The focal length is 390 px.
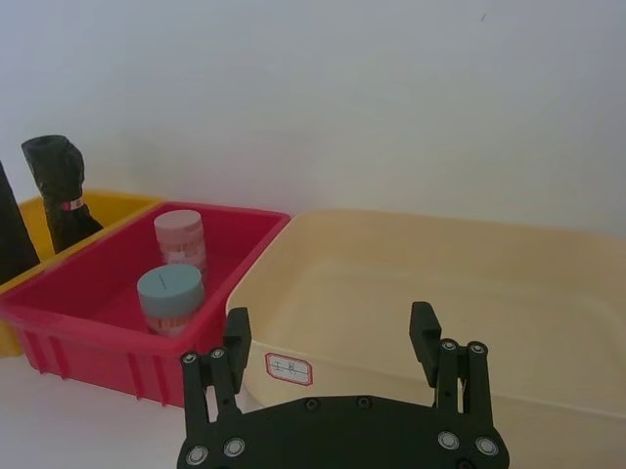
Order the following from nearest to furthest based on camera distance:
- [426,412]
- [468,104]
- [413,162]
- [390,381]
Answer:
1. [426,412]
2. [390,381]
3. [468,104]
4. [413,162]

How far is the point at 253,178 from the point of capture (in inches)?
19.14

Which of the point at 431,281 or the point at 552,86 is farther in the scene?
the point at 431,281

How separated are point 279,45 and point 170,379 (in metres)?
0.342

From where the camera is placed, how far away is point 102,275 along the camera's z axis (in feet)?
1.307

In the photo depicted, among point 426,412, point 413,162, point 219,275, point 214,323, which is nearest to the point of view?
point 426,412

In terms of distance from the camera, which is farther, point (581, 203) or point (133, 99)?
point (133, 99)

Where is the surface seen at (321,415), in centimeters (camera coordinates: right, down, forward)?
(0.2, 5.2, 11.0)

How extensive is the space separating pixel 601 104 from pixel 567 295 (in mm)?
201

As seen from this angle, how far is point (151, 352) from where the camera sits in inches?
10.16

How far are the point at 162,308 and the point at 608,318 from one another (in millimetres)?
428

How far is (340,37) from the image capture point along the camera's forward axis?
39.1cm

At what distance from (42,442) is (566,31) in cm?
54.4

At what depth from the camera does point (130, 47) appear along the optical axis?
1.484 ft

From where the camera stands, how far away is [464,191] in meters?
0.427

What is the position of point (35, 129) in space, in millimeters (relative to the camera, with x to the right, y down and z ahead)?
(-392, -148, 535)

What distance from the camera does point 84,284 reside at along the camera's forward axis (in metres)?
0.377

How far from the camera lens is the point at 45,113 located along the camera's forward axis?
20.48 inches

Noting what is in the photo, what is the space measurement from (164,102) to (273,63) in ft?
0.497

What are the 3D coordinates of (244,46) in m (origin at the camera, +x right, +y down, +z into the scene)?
(-0.077, -0.207, 0.419)

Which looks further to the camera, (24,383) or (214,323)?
(24,383)

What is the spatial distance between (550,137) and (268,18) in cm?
31.4

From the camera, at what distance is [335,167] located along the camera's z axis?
0.453 m
